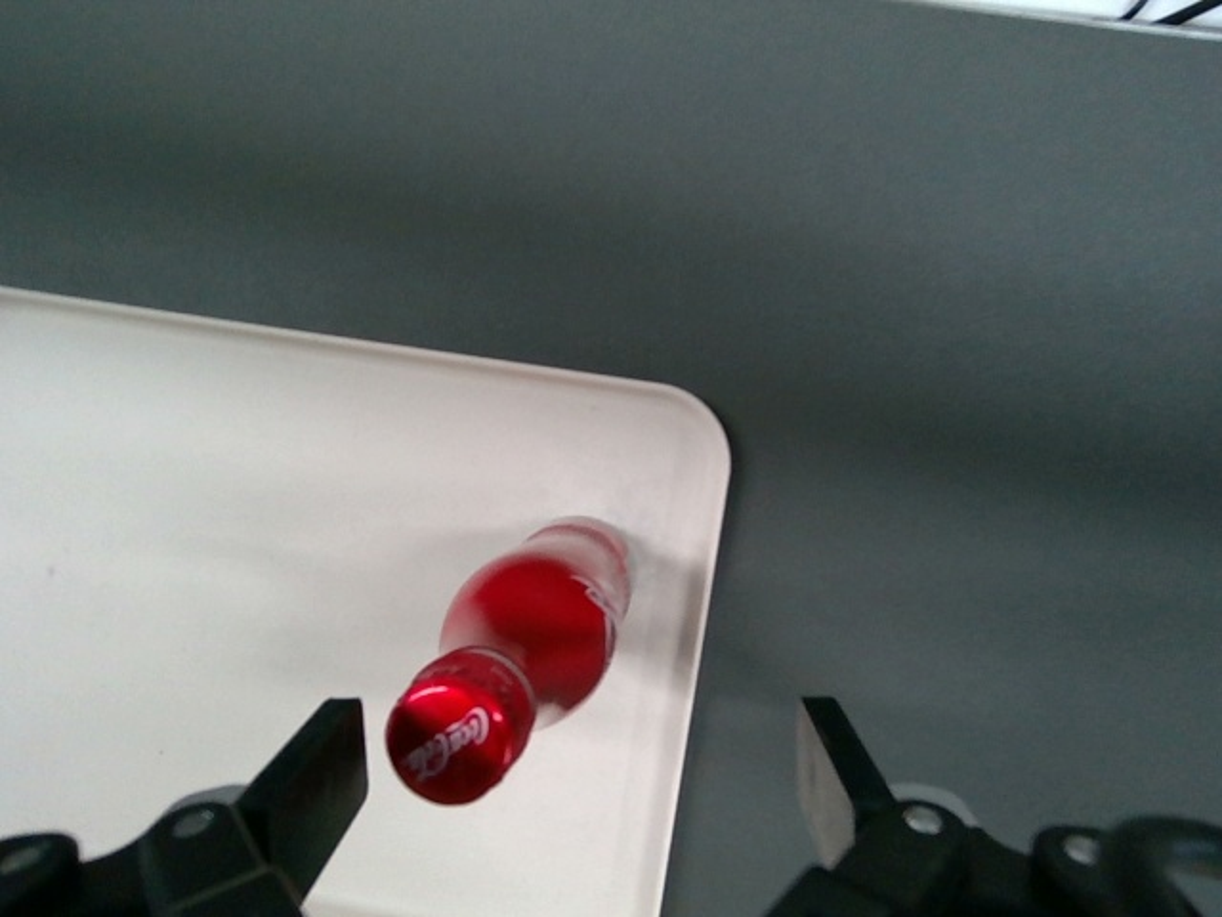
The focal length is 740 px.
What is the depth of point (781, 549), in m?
0.333
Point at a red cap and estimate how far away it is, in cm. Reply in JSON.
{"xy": [461, 725], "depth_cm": 15.3}
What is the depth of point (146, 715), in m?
0.347
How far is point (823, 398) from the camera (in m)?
0.331
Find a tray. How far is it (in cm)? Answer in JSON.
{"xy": [249, 514], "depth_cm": 34.3}
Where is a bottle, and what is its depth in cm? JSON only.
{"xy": [527, 631], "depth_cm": 20.7}
